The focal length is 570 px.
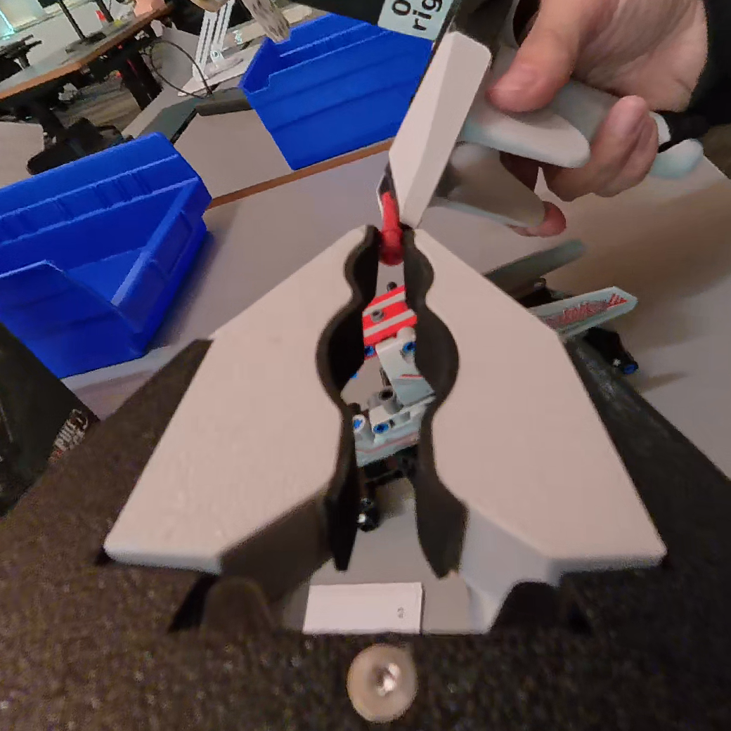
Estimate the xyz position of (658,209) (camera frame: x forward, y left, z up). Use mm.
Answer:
(342, -188, 104)

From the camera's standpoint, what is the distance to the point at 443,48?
0.517 ft

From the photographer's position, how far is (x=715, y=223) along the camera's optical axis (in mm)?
315

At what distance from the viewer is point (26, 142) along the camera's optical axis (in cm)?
296.2

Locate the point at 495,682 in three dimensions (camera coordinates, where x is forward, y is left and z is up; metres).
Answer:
(0.054, -0.012, -0.027)

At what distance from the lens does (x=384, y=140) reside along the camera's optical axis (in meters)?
0.573

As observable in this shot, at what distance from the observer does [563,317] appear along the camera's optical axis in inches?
8.10

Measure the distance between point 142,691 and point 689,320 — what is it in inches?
11.52

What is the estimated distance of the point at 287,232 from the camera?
502 mm

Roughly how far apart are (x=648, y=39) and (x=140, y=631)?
0.809ft

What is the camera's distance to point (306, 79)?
518mm

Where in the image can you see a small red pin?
[390,236]

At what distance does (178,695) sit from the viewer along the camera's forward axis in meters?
0.054
